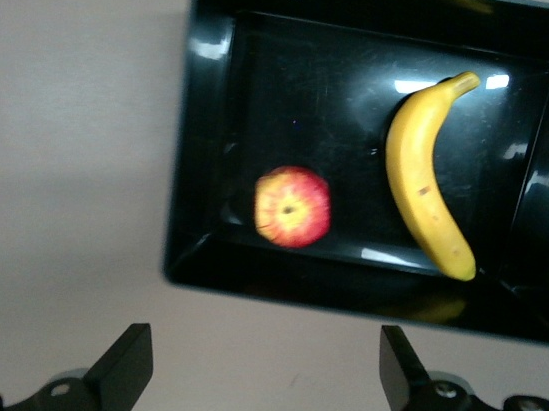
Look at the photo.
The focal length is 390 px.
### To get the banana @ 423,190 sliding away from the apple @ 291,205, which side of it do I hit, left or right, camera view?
left

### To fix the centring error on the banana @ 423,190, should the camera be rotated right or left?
right

